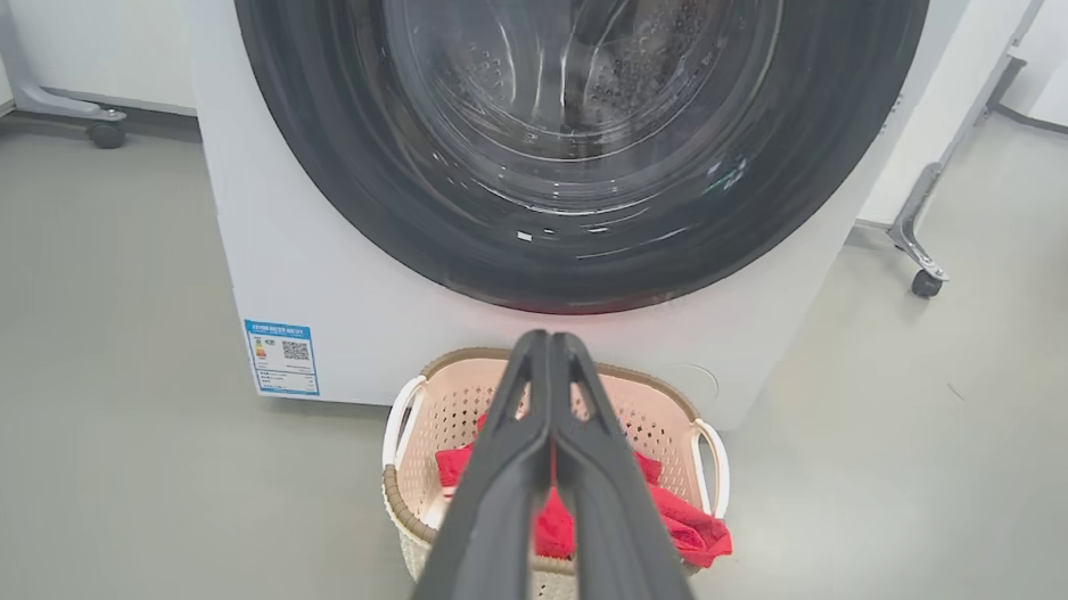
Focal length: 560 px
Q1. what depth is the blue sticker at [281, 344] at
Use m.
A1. about 0.556 m

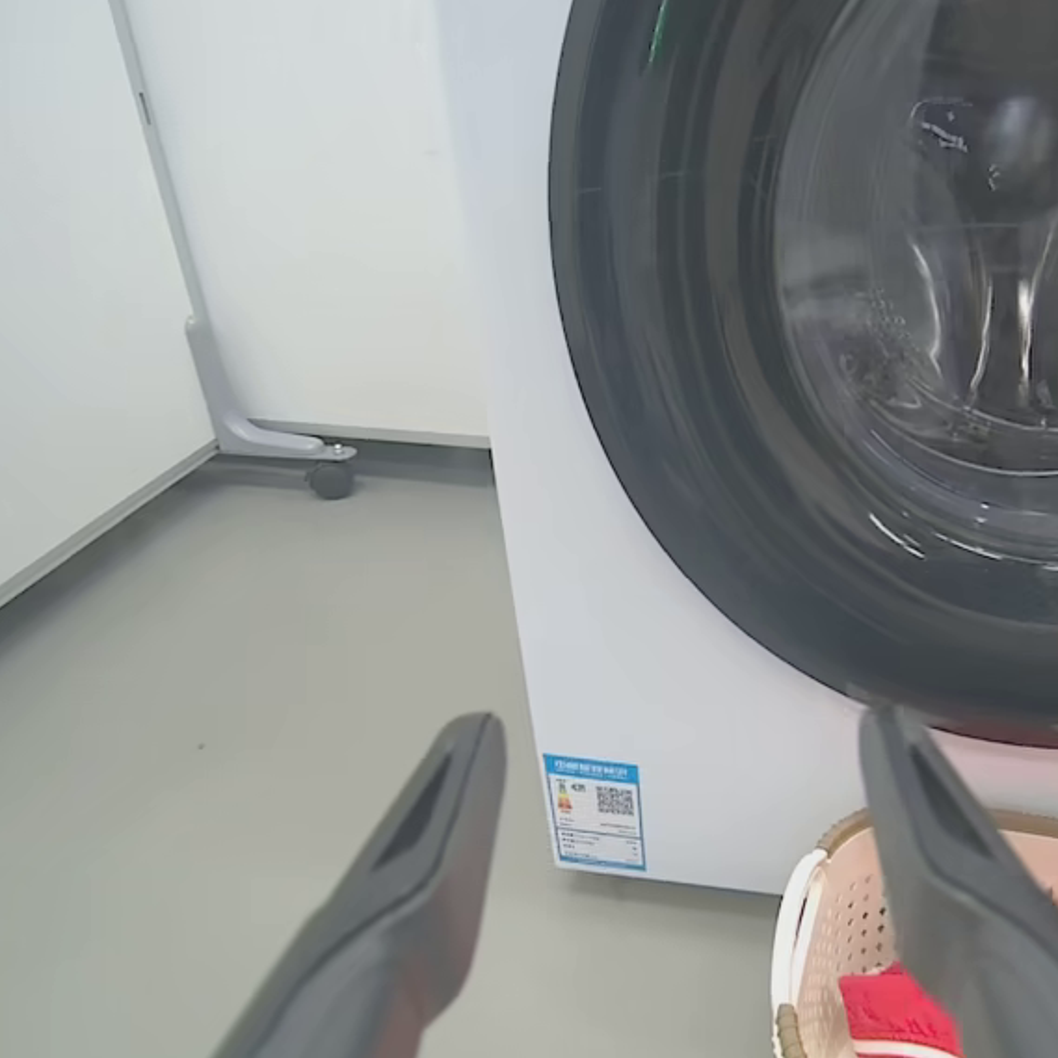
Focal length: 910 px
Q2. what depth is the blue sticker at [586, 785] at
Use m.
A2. about 0.592 m

